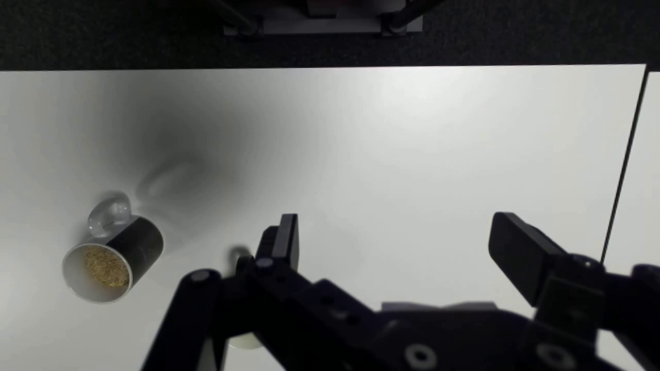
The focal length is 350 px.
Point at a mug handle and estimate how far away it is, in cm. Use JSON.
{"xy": [101, 210], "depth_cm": 53.3}
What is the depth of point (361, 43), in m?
1.182
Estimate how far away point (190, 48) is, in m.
1.166
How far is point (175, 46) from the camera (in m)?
1.165
